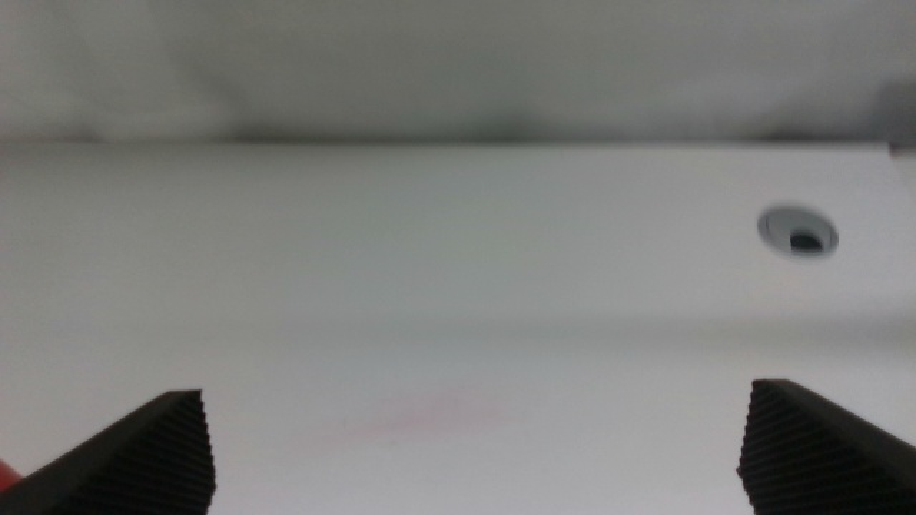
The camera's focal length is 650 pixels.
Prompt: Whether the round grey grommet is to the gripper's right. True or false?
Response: true

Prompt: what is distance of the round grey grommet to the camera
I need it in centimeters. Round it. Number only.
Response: 46

